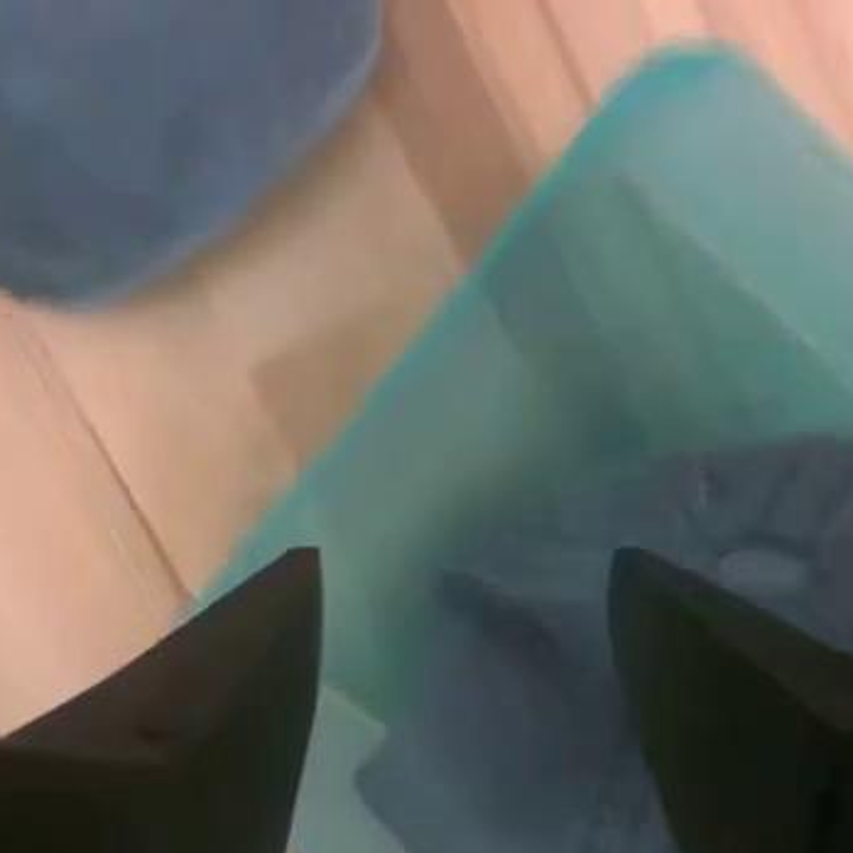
Q: Would the gripper be moving toward the teal bin near <604, 319> if it shifted to the right?
A: yes
Q: To narrow the gap to the teal bin near <604, 319>, which vertical direction should the gripper move in the picture?
A: up
